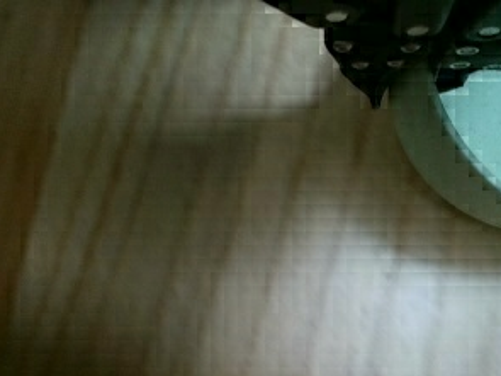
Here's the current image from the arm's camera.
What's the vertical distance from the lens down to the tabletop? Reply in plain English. It's 19.6 cm up.
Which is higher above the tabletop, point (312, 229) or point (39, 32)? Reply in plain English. Point (39, 32) is higher.
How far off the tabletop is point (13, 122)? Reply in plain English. It's 3.1 cm up.
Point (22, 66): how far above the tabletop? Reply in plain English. Its height is 3.4 cm.
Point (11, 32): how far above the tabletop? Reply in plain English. It's 4.5 cm up.
